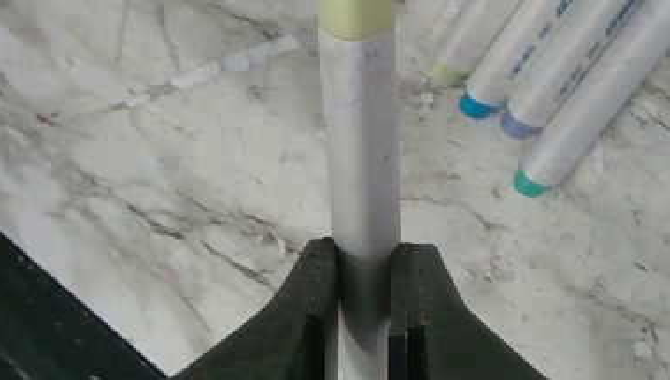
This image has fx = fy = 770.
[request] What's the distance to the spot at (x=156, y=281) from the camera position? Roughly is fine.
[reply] That's 34 centimeters.
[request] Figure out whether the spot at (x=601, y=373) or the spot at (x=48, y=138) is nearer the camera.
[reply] The spot at (x=601, y=373).
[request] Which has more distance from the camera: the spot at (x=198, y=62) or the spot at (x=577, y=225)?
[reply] the spot at (x=198, y=62)
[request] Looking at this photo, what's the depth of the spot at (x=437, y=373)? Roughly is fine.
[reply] Around 8 centimeters.
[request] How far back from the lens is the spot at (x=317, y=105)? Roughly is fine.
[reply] Maybe 26 centimeters.
